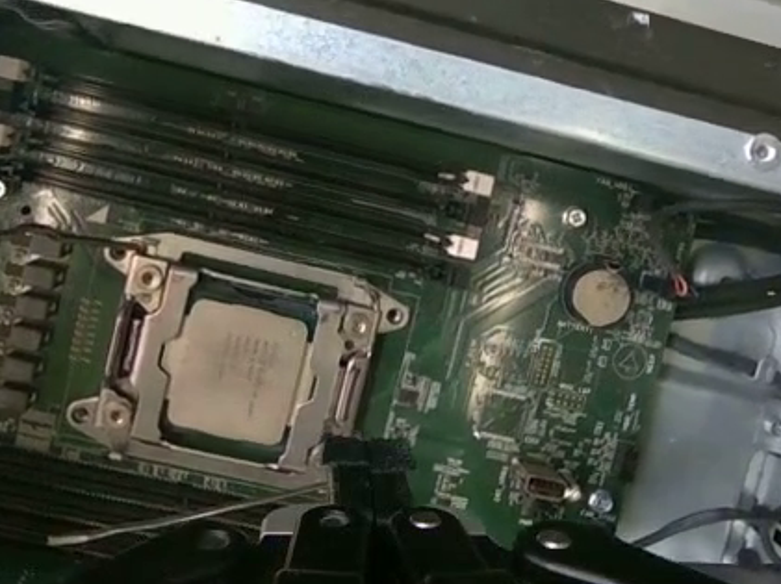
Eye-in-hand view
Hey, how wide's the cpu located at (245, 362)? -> 4.5 cm
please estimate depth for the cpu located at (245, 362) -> 24.0 cm
